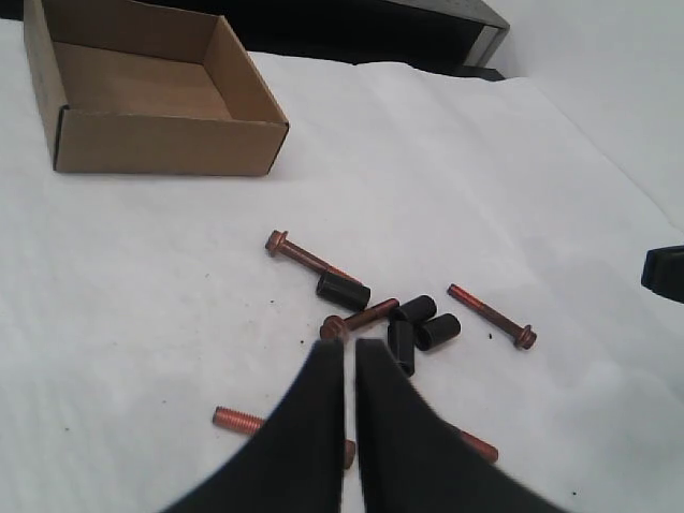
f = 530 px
What's the distance between the white counter located at column 480, row 159 and the surface at column 442, row 122 (centimetres)? Tell me briefly.
About 6.6 cm apart.
In this image, which is closer: the white counter located at column 480, row 159 or the surface at column 542, row 304? Tell me briefly.
It's the surface at column 542, row 304.
If I drew a straight line from the surface at column 67, row 370 to the surface at column 331, row 228, how long would it be (centimetres)? Tell me briefly.
It comes to 21.1 cm.
Checking: how far is the surface at column 325, row 35 from my camera right now (centimetres)? Tell me briefly.
The surface at column 325, row 35 sits about 66.3 cm away.
